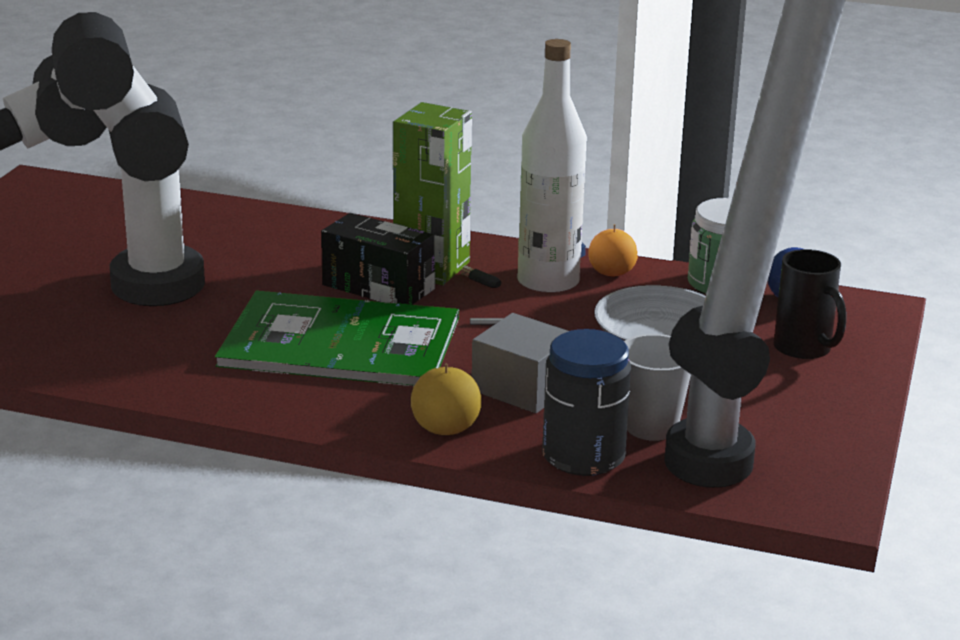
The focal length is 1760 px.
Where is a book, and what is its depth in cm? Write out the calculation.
Position in the image: (338, 338)
Edges: (232, 328), (446, 348)
Size in pixels = sqrt((446 - 232)^2 + (348 - 328)^2) = 215 px
Actual size ≈ 24.7 cm
Depth = focal length * actual size / size in pixels = 1760 * 24.7 / 215 = 202.2 cm
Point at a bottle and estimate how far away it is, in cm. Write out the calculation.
Position in the image: (552, 182)
Edges: (548, 291), (557, 39)
Size in pixels = sqrt((557 - 548)^2 + (291 - 39)^2) = 252 px
Actual size ≈ 30.7 cm
Depth = focal length * actual size / size in pixels = 1760 * 30.7 / 252 = 214.4 cm
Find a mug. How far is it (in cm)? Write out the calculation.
Position in the image: (809, 304)
Edges: (807, 358), (818, 250)
Size in pixels = sqrt((818 - 807)^2 + (358 - 250)^2) = 109 px
Actual size ≈ 12.3 cm
Depth = focal length * actual size / size in pixels = 1760 * 12.3 / 109 = 198.6 cm
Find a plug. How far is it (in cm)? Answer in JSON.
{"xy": [481, 277], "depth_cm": 214.0}
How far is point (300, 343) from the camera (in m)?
1.977
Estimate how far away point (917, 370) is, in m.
3.871
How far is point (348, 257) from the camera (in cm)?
209.7
